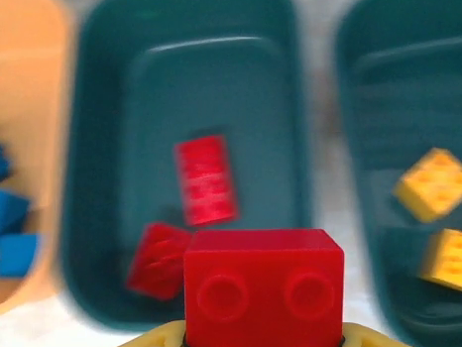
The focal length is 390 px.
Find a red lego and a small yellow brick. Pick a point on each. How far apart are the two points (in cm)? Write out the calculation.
Red lego: pixel (265, 289), depth: about 7.7 cm
Small yellow brick: pixel (438, 182), depth: about 24.7 cm
Gap in the image plane: about 11.5 cm
Depth gap = 24.7 - 7.7 = 17.0 cm
Straight-line distance = sqrt(gap in the image plane^2 + depth gap^2) = sqrt(11.5^2 + 17.0^2) = 20.5 cm
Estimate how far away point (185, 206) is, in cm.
30.6
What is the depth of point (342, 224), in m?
0.291
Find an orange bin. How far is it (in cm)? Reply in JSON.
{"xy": [7, 36], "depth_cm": 33.5}
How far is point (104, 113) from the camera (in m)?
0.297
